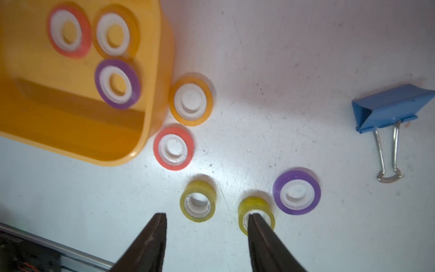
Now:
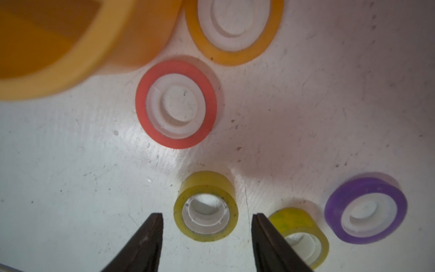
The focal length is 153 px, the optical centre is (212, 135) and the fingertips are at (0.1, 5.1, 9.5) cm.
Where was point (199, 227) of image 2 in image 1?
[196, 214]
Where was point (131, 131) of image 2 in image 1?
[153, 164]
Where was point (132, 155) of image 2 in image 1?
[155, 177]
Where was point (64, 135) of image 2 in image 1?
[121, 171]
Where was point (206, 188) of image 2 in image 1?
[194, 190]
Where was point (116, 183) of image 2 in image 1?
[149, 194]
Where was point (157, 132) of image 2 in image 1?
[166, 163]
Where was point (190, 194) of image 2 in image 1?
[186, 195]
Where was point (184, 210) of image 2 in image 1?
[186, 204]
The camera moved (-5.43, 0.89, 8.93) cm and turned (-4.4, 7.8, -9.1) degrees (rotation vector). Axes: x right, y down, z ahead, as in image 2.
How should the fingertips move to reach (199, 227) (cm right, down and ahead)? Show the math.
In image 1: (196, 214)
Lens distortion: small, but non-square pixels can throw off triangulation
Depth by eye ≈ 12.0 cm
Right of the camera ≈ -1.0 cm
Down from the camera ≈ 6.7 cm
Offset = (right, down, depth) − fingertips = (-1.0, 6.7, 12.0) − (0.1, 5.1, 9.5) = (-1.1, 1.6, 2.5) cm
Between the fingers? no
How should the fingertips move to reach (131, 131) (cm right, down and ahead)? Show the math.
In image 1: (153, 164)
Lens distortion: small, but non-square pixels can throw off triangulation
Depth by eye ≈ 11.5 cm
Right of the camera = (x − centre x) × depth / focal length = (131 − 212) × 11.5 / 153 = -6.1 cm
Down from the camera = (y − centre y) × depth / focal length = (131 − 135) × 11.5 / 153 = -0.3 cm
Offset = (right, down, depth) − fingertips = (-6.1, -0.3, 11.5) − (0.1, 5.1, 9.5) = (-6.2, -5.4, 2.0) cm
Between the fingers? no
